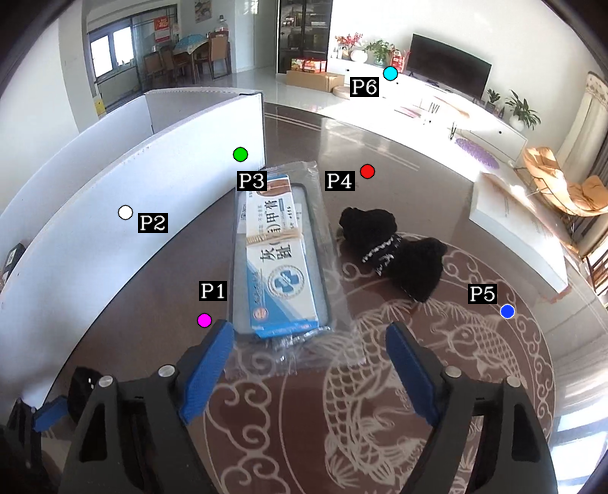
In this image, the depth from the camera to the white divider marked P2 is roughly 5.8 inches.
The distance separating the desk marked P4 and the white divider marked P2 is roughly 11.1 inches.
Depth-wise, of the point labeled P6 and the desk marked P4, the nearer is the desk marked P4.
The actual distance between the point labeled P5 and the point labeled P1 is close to 11.6 inches.
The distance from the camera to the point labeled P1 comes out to 6.5 inches.
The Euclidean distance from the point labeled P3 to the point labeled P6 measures 104.7 inches.
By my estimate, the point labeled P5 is 7.0 inches from the camera.
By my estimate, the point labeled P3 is 9.2 inches from the camera.
